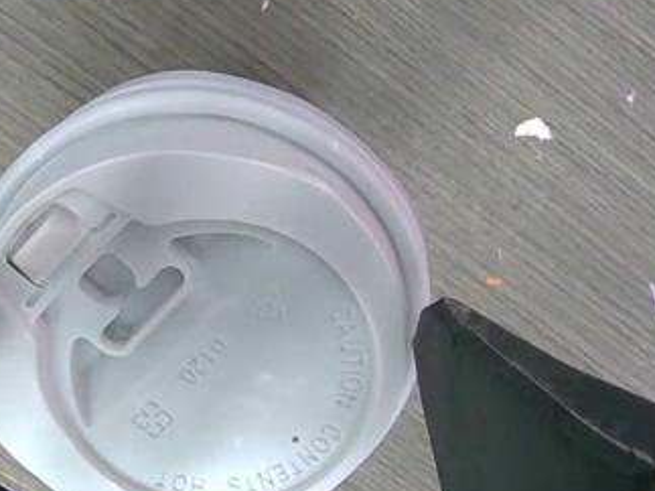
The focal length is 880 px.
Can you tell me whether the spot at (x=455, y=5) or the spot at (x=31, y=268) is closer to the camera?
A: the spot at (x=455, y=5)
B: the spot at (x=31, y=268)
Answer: B
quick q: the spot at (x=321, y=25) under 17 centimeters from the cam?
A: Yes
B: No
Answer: B
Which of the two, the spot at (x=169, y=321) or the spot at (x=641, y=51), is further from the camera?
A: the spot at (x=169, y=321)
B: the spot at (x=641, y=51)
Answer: B
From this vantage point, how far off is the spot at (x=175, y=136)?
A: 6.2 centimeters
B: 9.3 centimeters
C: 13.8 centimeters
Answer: C
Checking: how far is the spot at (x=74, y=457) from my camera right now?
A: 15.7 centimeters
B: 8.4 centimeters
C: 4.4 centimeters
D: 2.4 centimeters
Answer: A
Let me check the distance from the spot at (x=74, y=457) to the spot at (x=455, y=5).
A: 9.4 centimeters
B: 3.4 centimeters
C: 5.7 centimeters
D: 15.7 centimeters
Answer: D
